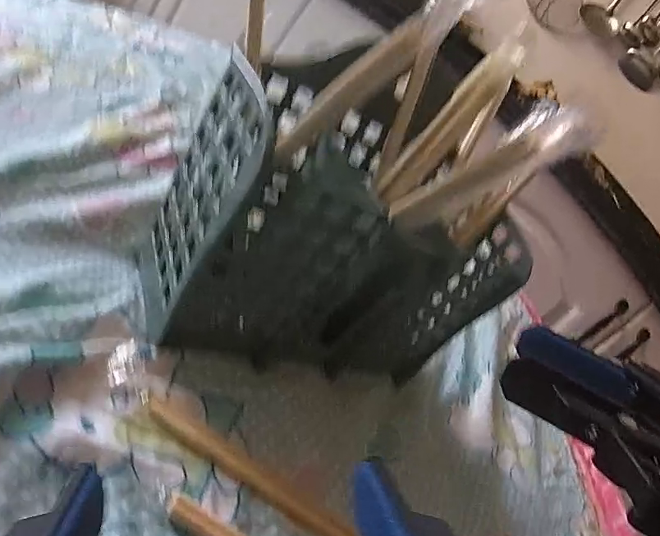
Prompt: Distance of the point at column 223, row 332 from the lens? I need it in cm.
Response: 22.7 centimeters.

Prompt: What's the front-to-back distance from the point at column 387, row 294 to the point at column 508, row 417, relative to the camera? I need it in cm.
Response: 13.6 centimeters.

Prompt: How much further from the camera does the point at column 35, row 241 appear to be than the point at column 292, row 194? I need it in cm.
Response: 3.5 centimeters.

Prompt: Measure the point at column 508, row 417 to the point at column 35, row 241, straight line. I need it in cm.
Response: 36.0 centimeters.

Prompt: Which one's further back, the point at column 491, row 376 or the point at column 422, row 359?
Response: The point at column 491, row 376.

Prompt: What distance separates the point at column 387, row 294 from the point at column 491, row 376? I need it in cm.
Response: 18.8 centimeters.

